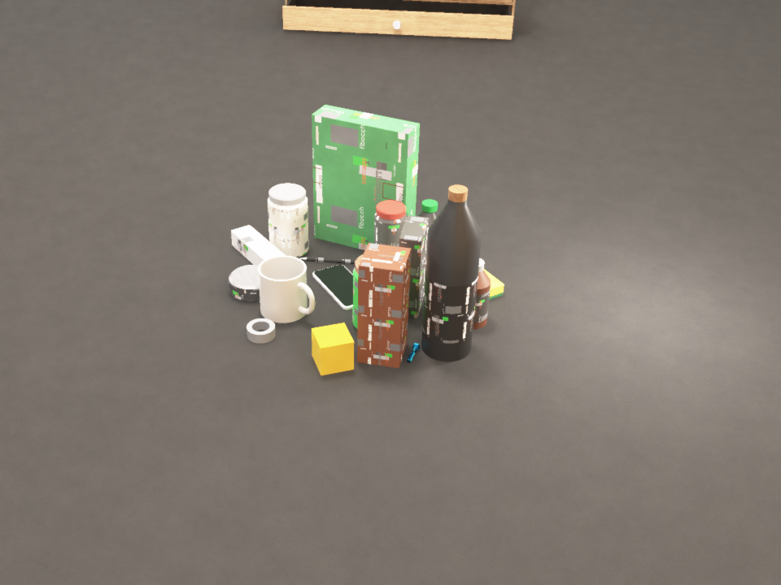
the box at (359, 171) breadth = 0.21 metres
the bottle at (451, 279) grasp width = 0.09 metres
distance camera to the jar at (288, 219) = 1.79 metres
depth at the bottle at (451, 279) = 1.48 metres
